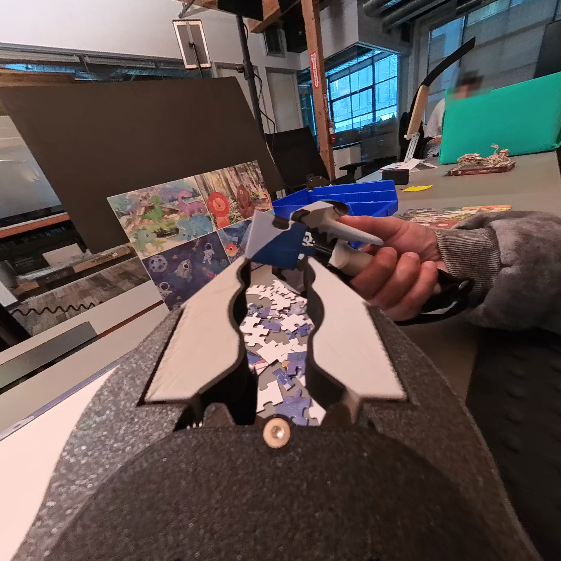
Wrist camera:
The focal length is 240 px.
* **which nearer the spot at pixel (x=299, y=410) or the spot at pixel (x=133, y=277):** The spot at pixel (x=299, y=410).
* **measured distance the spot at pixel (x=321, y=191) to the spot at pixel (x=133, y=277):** 284.7 cm.
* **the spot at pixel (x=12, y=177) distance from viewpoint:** 284.0 cm.
